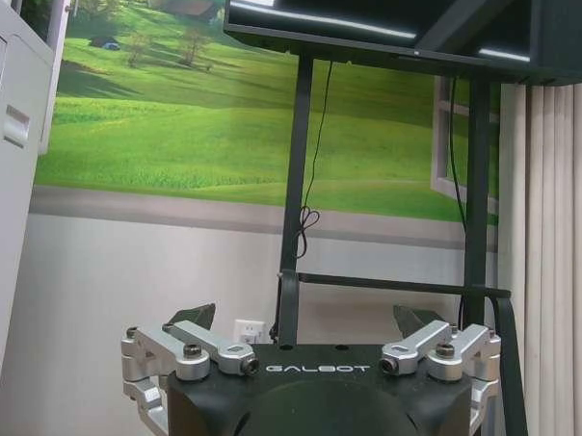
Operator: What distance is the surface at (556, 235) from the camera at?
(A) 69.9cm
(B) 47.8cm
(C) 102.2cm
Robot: (C)
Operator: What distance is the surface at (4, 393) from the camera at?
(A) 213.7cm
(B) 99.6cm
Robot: (B)
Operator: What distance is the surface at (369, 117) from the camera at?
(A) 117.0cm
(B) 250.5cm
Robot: (A)
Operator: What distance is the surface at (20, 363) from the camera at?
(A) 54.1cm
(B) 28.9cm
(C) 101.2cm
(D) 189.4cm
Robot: (C)
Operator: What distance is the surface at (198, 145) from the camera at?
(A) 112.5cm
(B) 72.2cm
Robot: (A)
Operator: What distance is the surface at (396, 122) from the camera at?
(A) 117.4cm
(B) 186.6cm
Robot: (A)
